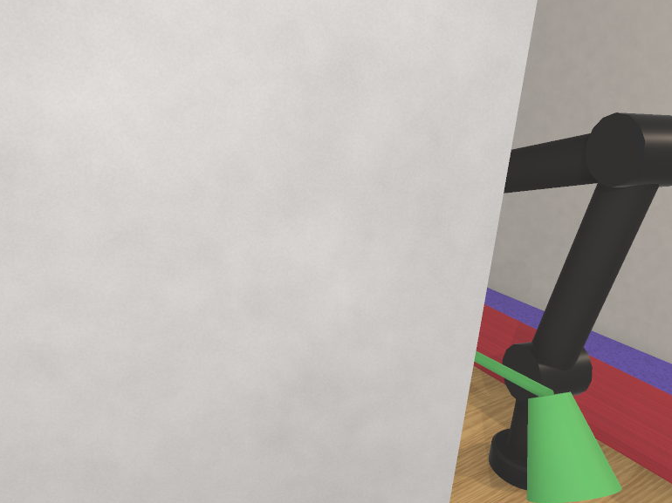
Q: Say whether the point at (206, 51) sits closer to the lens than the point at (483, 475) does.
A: Yes.
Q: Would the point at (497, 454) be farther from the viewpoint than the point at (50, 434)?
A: Yes.
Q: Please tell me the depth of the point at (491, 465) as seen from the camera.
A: Approx. 34.2 inches.
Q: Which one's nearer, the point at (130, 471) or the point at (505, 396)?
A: The point at (130, 471).
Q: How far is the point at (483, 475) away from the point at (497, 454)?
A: Approx. 1.4 inches.
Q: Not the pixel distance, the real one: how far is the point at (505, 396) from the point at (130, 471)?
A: Approx. 35.6 inches.
